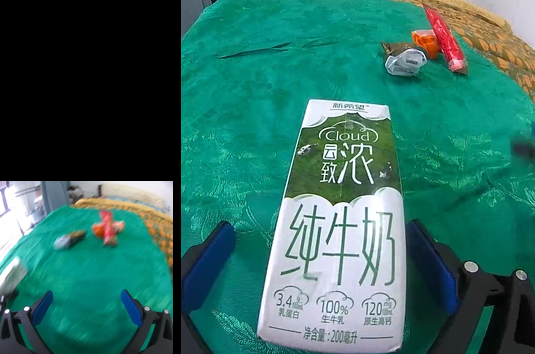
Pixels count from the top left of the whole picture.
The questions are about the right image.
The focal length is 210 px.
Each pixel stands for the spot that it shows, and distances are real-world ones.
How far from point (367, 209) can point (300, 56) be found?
0.715 feet

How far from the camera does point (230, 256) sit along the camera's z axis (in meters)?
0.092

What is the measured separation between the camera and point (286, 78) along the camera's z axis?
18.7 cm

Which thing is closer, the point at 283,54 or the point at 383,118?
the point at 383,118

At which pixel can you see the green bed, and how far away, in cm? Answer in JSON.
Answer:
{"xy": [212, 102], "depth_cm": 15.5}

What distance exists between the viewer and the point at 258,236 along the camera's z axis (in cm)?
10.2

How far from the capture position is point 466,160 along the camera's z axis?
0.157m

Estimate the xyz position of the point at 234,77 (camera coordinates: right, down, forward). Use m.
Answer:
(-0.130, -0.110, 0.181)

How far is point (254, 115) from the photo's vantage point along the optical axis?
152 mm

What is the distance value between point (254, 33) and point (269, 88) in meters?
0.194

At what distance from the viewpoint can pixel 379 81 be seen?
203mm

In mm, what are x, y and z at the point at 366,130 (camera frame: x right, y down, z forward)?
(5, -23, 103)

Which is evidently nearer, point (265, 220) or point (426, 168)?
point (265, 220)

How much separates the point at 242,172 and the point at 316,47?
204mm

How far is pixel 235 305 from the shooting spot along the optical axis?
0.260 feet

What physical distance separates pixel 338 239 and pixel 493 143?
18.9cm

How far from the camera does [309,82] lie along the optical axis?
0.186 meters

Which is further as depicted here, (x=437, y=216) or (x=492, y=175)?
(x=492, y=175)
